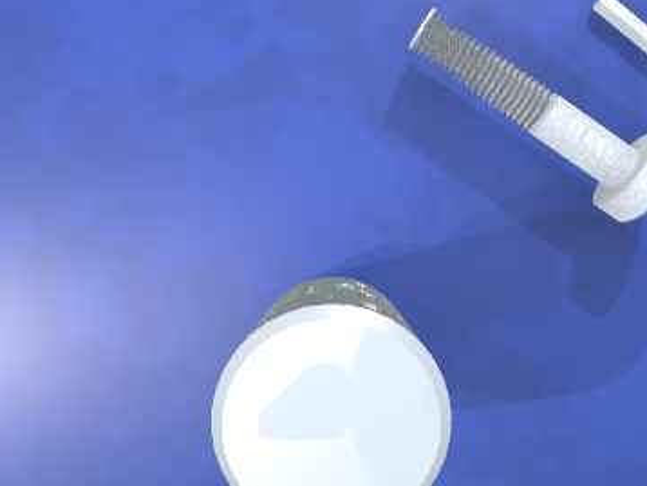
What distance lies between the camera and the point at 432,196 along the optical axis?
11.18 inches

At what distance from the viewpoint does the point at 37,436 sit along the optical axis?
29.1cm

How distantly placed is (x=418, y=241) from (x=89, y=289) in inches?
6.20

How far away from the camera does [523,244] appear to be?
11.17 inches

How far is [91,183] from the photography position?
287 mm

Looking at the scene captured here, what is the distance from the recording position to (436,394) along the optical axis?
0.176 m

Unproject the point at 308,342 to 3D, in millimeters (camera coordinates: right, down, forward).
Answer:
(-4, 30, 176)

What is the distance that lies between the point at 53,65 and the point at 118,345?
13.2cm

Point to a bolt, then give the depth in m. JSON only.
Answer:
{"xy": [559, 123], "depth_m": 0.254}

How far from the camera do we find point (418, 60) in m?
0.283

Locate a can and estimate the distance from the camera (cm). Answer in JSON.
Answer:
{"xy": [331, 412], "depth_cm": 17.7}

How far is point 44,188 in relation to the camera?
0.288m

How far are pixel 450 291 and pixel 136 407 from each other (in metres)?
0.162

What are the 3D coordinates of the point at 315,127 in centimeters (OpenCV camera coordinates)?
(-0.3, -5.4, 28.4)

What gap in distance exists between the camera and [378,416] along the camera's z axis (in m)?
0.176
